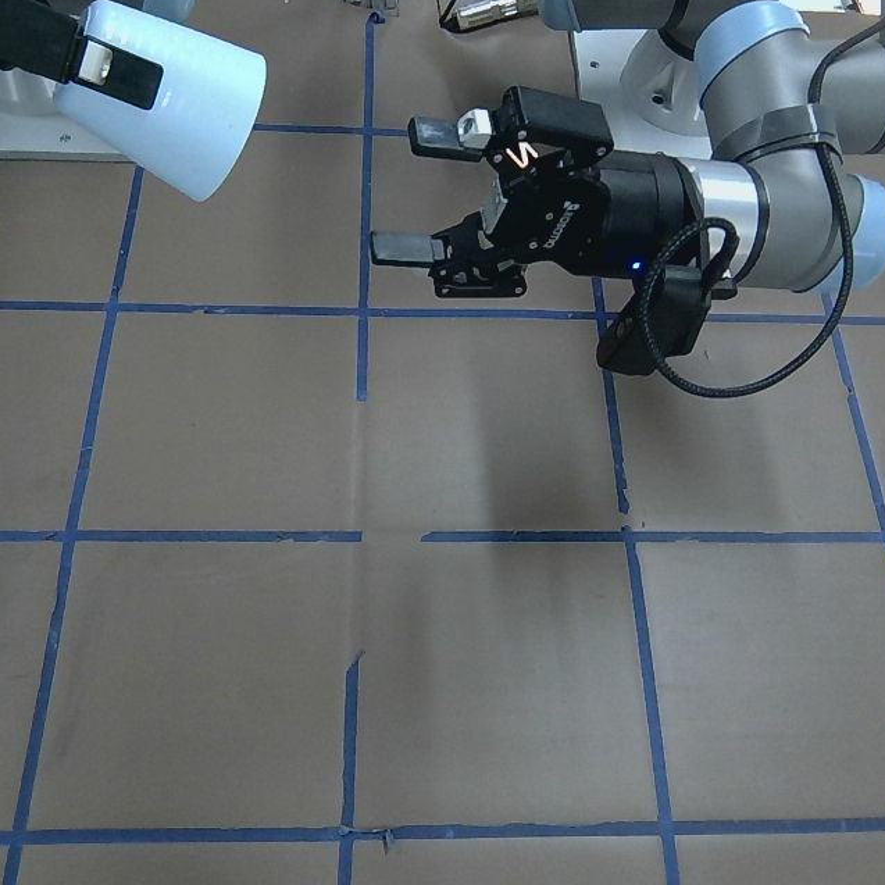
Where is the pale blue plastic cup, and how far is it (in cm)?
(206, 121), 47.7 cm
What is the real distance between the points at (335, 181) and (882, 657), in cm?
70.4
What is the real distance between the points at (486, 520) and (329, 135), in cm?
48.6
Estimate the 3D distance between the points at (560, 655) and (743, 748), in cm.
16.1
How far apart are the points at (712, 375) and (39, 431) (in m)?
0.641
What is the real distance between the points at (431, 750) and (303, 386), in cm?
35.5
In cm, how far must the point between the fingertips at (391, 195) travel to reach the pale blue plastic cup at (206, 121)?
11.2
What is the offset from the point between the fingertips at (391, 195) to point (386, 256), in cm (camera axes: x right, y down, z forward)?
-0.4, 2.9, 3.4
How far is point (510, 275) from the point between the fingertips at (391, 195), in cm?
10.8
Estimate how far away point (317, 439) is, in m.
0.902
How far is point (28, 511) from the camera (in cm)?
85.0
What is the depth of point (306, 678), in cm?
79.1
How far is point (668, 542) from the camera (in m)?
0.864
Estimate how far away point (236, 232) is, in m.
1.013
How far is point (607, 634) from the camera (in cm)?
81.9
